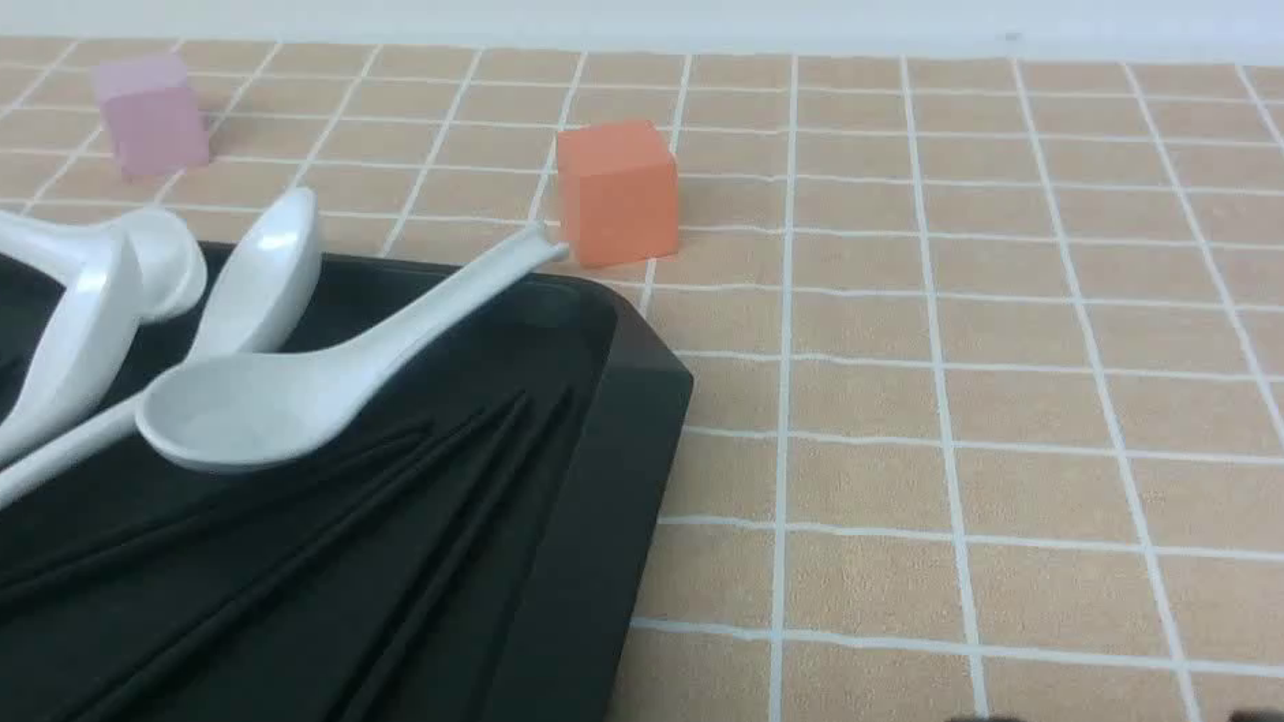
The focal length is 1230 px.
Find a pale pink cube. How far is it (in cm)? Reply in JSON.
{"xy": [150, 112], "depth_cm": 52.8}
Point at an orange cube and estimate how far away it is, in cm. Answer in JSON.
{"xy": [616, 191], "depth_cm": 44.5}
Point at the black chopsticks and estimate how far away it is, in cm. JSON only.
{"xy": [273, 583], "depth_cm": 33.9}
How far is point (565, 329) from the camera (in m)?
0.427
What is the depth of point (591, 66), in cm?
62.7
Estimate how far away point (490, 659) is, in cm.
31.6
